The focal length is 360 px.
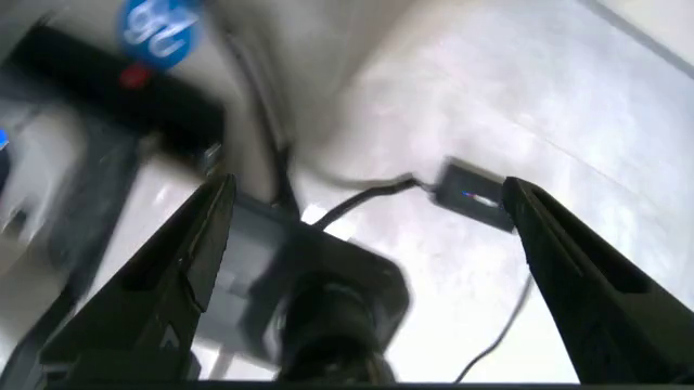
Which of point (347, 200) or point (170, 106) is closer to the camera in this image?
point (170, 106)

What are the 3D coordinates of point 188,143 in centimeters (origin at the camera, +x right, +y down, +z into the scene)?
(-23.2, -7.4, 52.2)

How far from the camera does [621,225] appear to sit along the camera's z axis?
35.15 inches

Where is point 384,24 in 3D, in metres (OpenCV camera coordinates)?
(0.083, -0.357, 0.746)

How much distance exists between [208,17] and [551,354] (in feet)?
3.640

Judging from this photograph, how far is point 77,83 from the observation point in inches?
19.01

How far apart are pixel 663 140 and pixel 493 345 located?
0.656 metres

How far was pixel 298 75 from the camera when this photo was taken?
75.1 cm

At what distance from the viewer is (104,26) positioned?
47.8 cm

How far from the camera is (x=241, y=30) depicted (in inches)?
28.10

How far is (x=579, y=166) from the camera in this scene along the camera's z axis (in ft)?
2.782

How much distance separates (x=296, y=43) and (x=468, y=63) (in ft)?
1.230

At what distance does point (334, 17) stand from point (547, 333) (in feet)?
3.100

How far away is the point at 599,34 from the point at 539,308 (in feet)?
2.188

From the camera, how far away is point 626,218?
2.914 feet

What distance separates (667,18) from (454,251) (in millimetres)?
585

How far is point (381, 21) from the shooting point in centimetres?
74.3

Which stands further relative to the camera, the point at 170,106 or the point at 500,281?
the point at 500,281

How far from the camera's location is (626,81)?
80.5 centimetres

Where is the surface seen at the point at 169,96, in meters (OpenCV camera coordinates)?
(-0.251, -0.138, 0.505)
